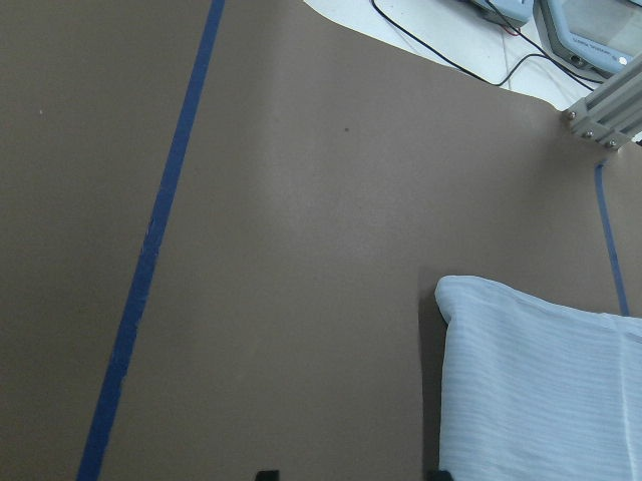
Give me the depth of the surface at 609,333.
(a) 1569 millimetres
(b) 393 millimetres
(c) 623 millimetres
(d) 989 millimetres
b
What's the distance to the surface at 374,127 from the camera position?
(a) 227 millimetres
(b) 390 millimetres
b
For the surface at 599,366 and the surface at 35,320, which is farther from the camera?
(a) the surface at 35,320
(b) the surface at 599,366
b
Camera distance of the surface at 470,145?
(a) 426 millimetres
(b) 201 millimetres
a
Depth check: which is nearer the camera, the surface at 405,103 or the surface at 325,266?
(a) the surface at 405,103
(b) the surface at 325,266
b
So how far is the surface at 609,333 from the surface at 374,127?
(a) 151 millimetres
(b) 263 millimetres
b
